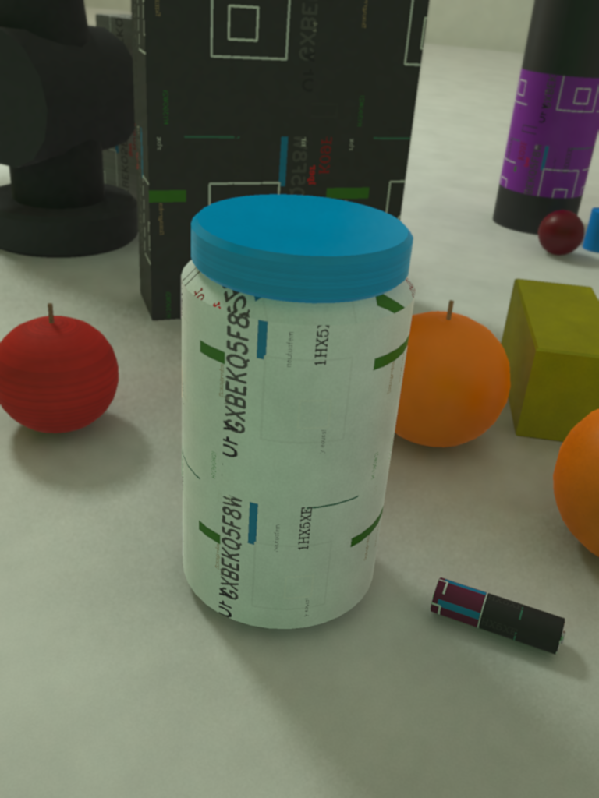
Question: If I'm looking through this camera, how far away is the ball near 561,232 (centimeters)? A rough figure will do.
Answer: approx. 73 centimeters

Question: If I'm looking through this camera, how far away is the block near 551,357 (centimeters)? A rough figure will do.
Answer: approx. 42 centimeters

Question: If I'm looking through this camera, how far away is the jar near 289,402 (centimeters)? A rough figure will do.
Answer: approx. 25 centimeters

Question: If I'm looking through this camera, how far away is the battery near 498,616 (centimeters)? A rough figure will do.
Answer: approx. 30 centimeters

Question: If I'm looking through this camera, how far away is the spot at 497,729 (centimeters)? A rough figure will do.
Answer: approx. 27 centimeters

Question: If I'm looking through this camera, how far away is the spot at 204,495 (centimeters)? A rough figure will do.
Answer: approx. 28 centimeters

